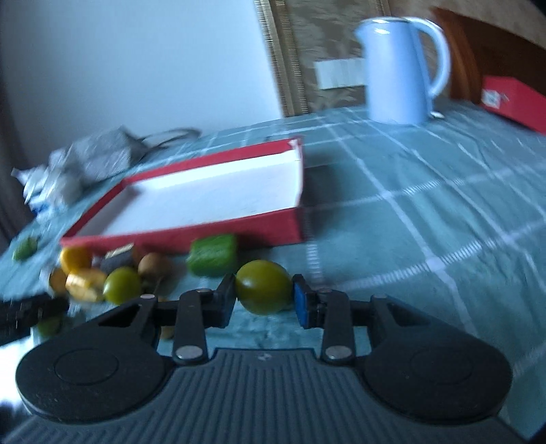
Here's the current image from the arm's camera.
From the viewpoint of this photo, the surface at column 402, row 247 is eighteen centimetres away.
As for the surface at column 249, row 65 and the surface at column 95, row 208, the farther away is the surface at column 249, row 65.
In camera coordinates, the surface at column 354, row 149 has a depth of thirty-seven centimetres.
